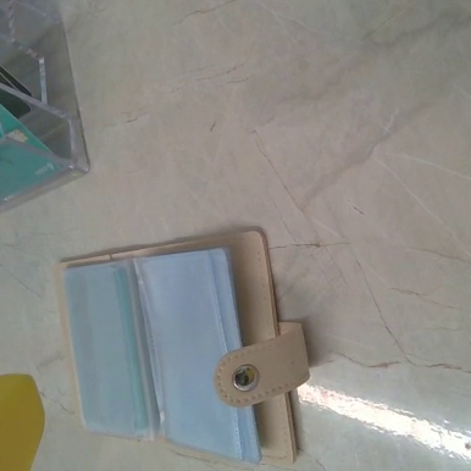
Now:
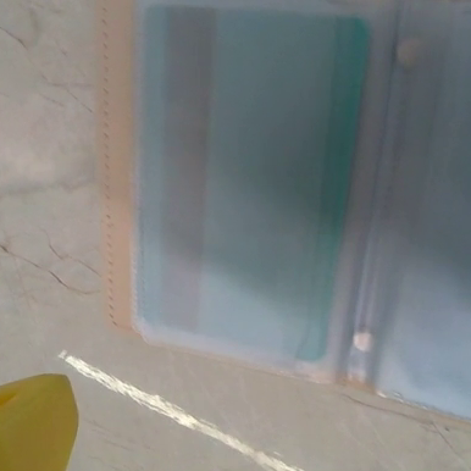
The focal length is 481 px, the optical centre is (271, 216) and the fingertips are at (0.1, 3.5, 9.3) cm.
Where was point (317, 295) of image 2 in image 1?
[136, 394]
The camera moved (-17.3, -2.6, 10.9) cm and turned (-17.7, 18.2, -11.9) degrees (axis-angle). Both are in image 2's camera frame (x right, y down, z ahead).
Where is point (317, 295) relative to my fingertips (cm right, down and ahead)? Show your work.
Match in image 1: (136, 394)
Lens distortion: small
With the camera's turn undone = (136, 394) rotated by (17.7, -18.2, 11.9) degrees = (-61, 202)
Disparity in x = -61 - 317 = -378 px
Pixels from centre = -61 - 271 = -332 px
Depth = (focal length * move right - pixels from centre * move ahead) / disparity = (481 * (-17.3) - (-332) * 10.9) / (-378) = (-8321.3 - (-3618.8)) / (-378) = -4702.5 / (-378) = 12.4 cm
Right of the camera = (x - centre x) * depth / focal length = (317 - 271) * 12.4 / 481 = 1.2 cm
Down from the camera = (y - centre y) * depth / focal length = (295 - 216) * 12.4 / 481 = 2.0 cm
Offset = (right, down, depth) - fingertips = (1.2, 2.0, 12.4) - (0.1, 3.5, 9.3) = (1.1, -1.5, 3.1) cm
Between the fingers? no
